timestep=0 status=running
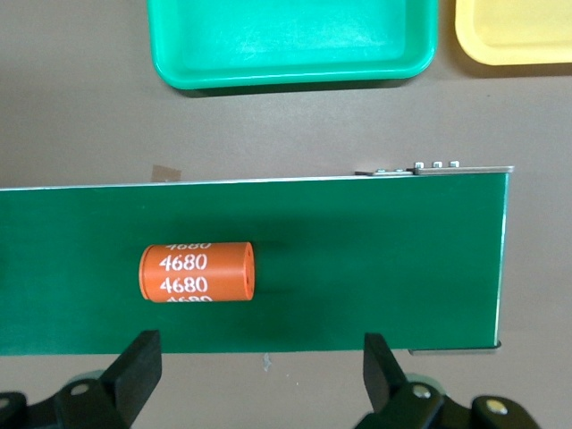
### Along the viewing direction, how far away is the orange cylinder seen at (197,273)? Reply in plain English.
The depth of the orange cylinder seen at (197,273) is 9.4 inches.

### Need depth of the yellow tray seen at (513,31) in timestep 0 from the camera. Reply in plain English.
The yellow tray seen at (513,31) in timestep 0 appears at a camera distance of 12.4 inches.

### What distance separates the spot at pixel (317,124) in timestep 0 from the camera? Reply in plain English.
The distance from the camera to the spot at pixel (317,124) in timestep 0 is 13.2 inches.

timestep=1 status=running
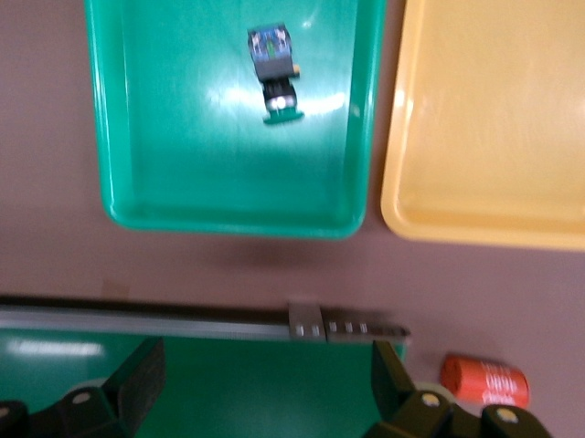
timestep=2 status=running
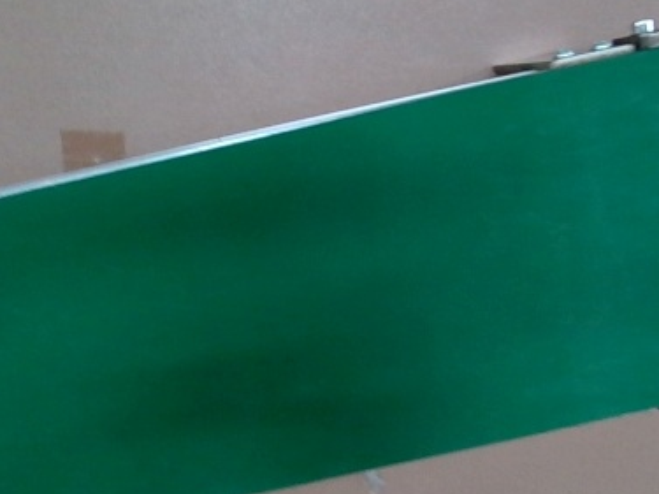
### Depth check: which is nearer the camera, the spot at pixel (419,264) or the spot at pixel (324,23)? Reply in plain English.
The spot at pixel (419,264) and the spot at pixel (324,23) differ in depth, and the closer of them is the spot at pixel (419,264).

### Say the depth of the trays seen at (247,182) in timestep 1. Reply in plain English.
Measured from the camera, the trays seen at (247,182) in timestep 1 is 14.0 inches away.

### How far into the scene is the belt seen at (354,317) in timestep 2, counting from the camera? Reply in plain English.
The camera sees the belt seen at (354,317) in timestep 2 at a depth of 10.6 inches.

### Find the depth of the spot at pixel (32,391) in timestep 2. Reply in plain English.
Measured from the camera, the spot at pixel (32,391) in timestep 2 is 10.8 inches away.

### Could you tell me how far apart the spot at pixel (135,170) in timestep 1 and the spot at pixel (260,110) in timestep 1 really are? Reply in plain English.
The spot at pixel (260,110) in timestep 1 lies at a distance from the spot at pixel (135,170) in timestep 1 of about 5.4 inches.

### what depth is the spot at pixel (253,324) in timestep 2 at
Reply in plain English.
The distance from the camera to the spot at pixel (253,324) in timestep 2 is 10.6 inches.

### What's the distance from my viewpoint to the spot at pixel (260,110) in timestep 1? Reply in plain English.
Along the camera's viewing axis, the spot at pixel (260,110) in timestep 1 is 13.3 inches out.

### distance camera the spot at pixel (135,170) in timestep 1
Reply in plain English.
The camera sees the spot at pixel (135,170) in timestep 1 at a depth of 13.8 inches.

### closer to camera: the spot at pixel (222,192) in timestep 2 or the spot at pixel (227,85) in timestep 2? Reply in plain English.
Of the spot at pixel (222,192) in timestep 2 and the spot at pixel (227,85) in timestep 2, the shallower in depth is the spot at pixel (222,192) in timestep 2.

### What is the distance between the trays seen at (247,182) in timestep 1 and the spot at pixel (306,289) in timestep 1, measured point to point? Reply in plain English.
In the real scene, the trays seen at (247,182) in timestep 1 and the spot at pixel (306,289) in timestep 1 are separated by 5.2 inches, point to point.

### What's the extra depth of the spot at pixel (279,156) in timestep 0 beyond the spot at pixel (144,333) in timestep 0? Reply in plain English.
The additional distance from the camera to the spot at pixel (279,156) in timestep 0, beyond the spot at pixel (144,333) in timestep 0, is 7.9 inches.

